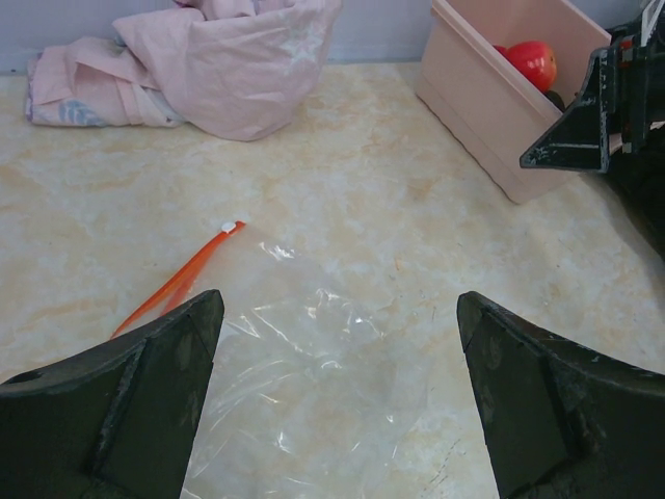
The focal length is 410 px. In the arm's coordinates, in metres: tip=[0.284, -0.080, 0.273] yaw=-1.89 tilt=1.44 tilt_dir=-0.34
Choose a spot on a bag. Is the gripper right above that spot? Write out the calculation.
Bag: pixel (301, 385)
Going straight down, the gripper lands at: (296, 424)
Error right in the picture ≈ 0.003 m
Error up in the picture ≈ 0.035 m
Picture right, in the arm's axes = (cos(yaw), sin(yaw)) = (cos(-1.89), sin(-1.89)) = (-0.314, -0.949)
Picture up, in the arm's axes = (-sin(yaw), cos(yaw)) = (0.949, -0.314)
Move = error right × picture right + error up × picture up = 0.003 × (-0.314, -0.949) + 0.035 × (0.949, -0.314) = (0.032, -0.014) m
Goal = tip + move = (0.284, -0.080) + (0.032, -0.014) = (0.316, -0.094) m
Length of the move = √(0.032² + (-0.014)²) = 0.035 m
Lined up (within 0.02 m)? 0.035 ≥ 0.02, so no
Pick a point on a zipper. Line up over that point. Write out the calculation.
Zipper: pixel (177, 281)
Going straight down, the gripper lands at: (296, 424)
Error right in the picture ≈ -0.127 m
Error up in the picture ≈ 0.126 m
Picture right, in the arm's axes = (cos(yaw), sin(yaw)) = (cos(-1.89), sin(-1.89)) = (-0.314, -0.949)
Picture up, in the arm's axes = (-sin(yaw), cos(yaw)) = (0.949, -0.314)
Move = error right × picture right + error up × picture up = -0.127 × (-0.314, -0.949) + 0.126 × (0.949, -0.314) = (0.159, 0.081) m
Goal = tip + move = (0.284, -0.080) + (0.159, 0.081) = (0.443, 0.001) m
Length of the move = √(0.159² + 0.081²) = 0.178 m
Lined up already (within 0.02 m)? 0.178 ≥ 0.02, so no
